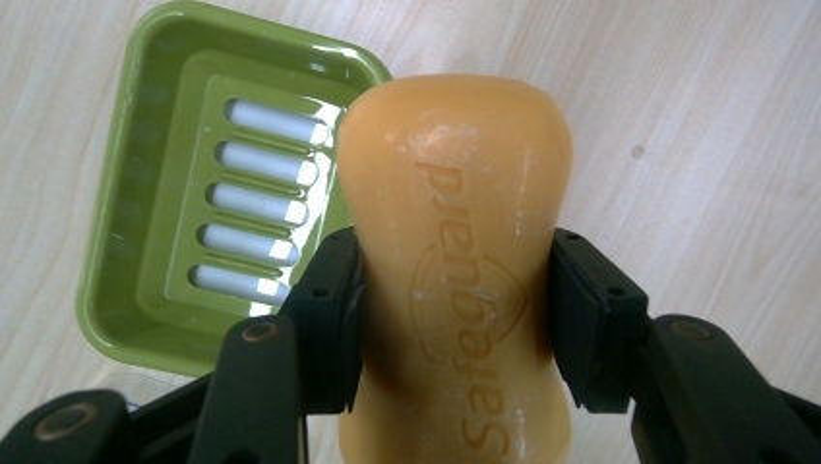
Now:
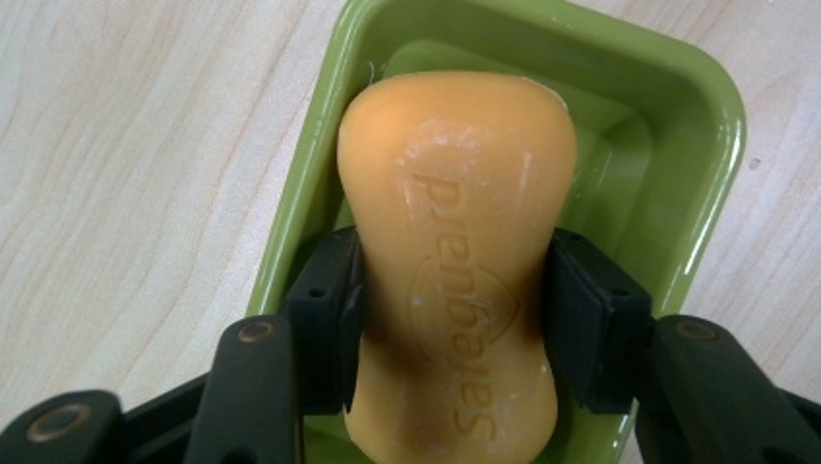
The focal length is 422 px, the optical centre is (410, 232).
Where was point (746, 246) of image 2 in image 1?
hidden
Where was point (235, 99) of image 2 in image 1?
[84, 102]
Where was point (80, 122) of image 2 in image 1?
out of view
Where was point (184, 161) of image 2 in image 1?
[52, 150]
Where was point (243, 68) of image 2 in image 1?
[87, 79]
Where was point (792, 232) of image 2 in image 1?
hidden
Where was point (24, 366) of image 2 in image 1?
out of view
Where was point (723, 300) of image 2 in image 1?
hidden
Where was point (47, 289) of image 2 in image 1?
out of view
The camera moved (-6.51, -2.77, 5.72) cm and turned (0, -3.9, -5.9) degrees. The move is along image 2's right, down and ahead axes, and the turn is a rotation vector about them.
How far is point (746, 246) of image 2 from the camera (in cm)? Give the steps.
In image 1: hidden, so can't triangulate
Depth ≈ 12.7 cm
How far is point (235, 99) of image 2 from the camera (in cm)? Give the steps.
In image 1: (84, 102)
Lens distortion: small
Without the rotation = (84, 102) rotated by (0, 3.9, 5.9) degrees = (142, 78)
Disparity in x = 142 − 235 = -93 px
Pixels from centre = 142 − 410 = -268 px
Depth = (focal length × move right − pixels from centre × move ahead) ÷ disparity = (422 × (-6.51) − (-268) × 5.72) ÷ (-93) = (-2747.22 − (-1532.96)) ÷ (-93) = -1214.26 ÷ (-93) = 13.1 cm
